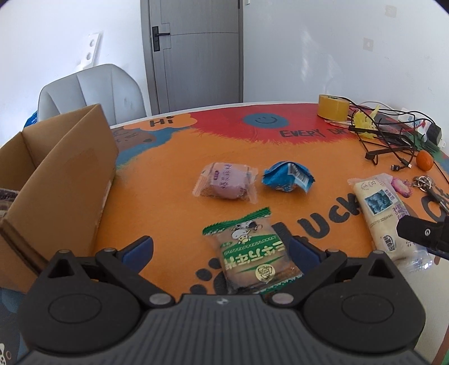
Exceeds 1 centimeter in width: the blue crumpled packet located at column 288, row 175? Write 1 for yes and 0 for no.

1

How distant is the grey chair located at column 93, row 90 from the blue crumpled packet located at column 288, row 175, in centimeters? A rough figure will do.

86

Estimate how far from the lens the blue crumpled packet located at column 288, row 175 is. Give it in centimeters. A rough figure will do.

21

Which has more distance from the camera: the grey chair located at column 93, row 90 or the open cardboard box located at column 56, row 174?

grey chair

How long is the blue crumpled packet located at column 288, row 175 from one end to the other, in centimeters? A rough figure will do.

5

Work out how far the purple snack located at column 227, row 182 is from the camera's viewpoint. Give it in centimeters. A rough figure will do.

21

